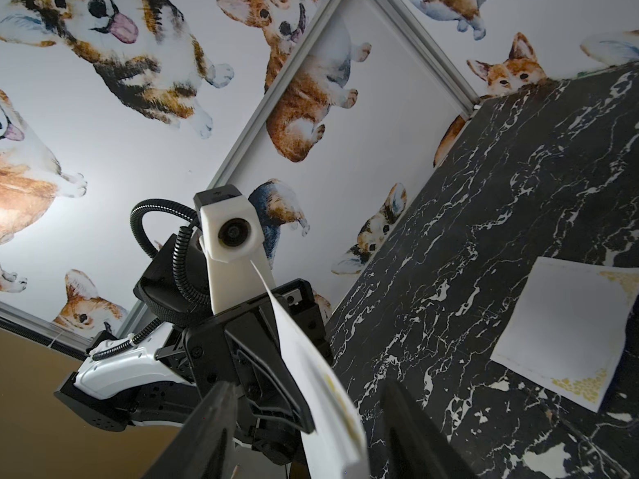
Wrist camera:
The along-axis distance from the fingertips to the stationery paper located at 562,340 works out to 15.9 cm.
With the gripper as reference, the stationery paper located at 562,340 sits to the right.
